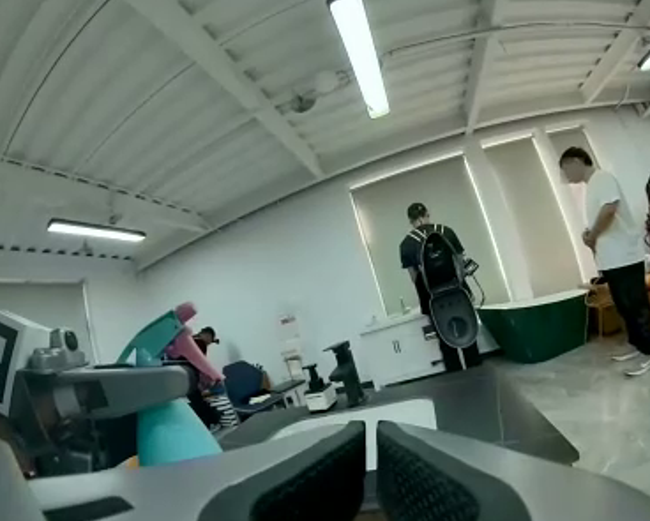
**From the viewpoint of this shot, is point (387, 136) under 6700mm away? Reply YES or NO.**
YES

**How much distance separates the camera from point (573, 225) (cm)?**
It's 249.0cm away.

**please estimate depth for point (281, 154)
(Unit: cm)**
I'd say 304.1cm.

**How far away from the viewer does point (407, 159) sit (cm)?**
Somewhere near 329.3cm.

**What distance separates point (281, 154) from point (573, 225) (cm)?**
About 367.1cm, straight-line.

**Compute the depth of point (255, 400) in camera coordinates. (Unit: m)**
Depth: 2.336m.

